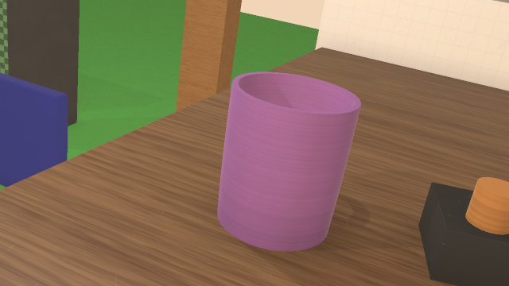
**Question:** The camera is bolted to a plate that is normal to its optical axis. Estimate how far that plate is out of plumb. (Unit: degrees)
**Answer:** 22

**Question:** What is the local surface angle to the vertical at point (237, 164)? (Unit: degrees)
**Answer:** 1

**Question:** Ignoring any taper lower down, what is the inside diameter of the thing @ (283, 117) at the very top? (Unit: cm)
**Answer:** 7.8

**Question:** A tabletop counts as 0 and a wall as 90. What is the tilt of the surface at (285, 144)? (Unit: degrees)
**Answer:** 90

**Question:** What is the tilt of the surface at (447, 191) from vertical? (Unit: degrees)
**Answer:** 90

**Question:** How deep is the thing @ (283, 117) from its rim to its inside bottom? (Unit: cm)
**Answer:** 9.3

